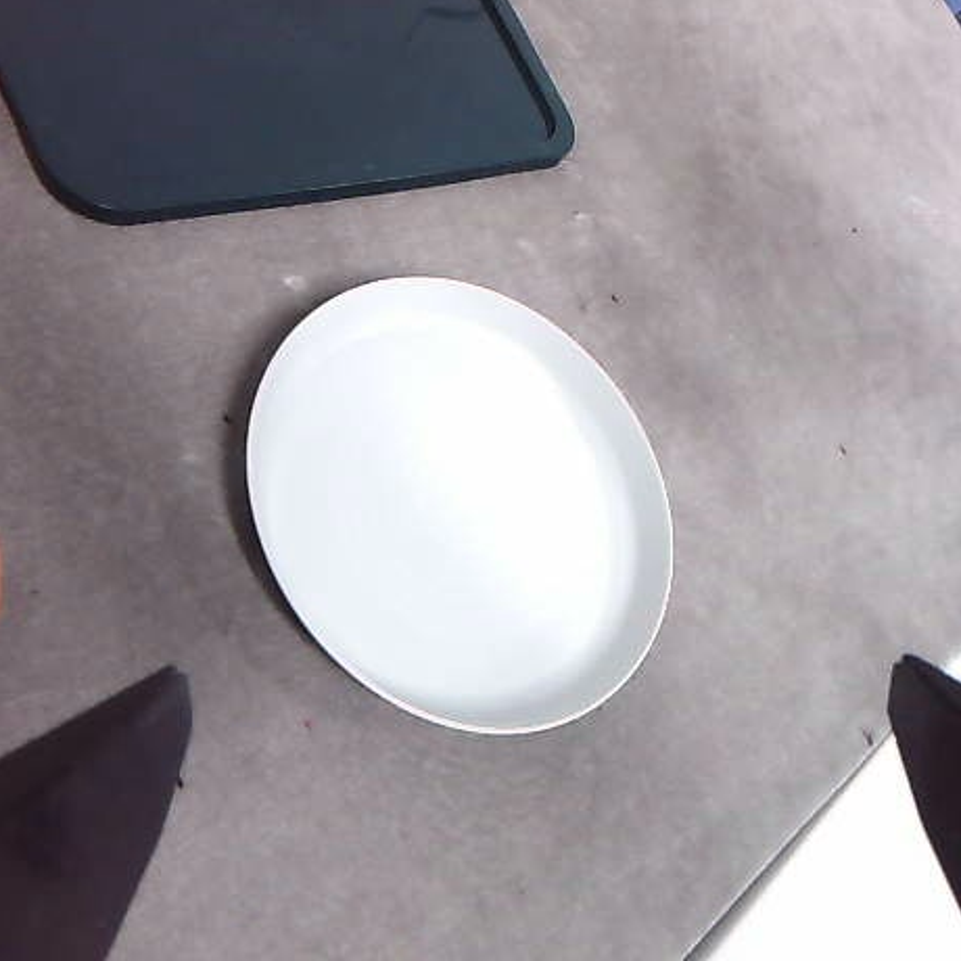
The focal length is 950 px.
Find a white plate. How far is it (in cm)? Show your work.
Position in the image: (458, 496)
Opposite edges: (288, 334), (629, 675)
Size in the image = √((629 - 288)² + (675 - 334)²) = 482 px
Actual size ≈ 18.6 cm
Depth = focal length · actual size / size in the image = 950 · 18.6 / 482 = 36.7 cm
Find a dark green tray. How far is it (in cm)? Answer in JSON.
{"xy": [258, 74], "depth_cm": 40.3}
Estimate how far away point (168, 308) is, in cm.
34.4
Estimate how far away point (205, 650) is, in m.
0.306
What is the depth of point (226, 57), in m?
0.398
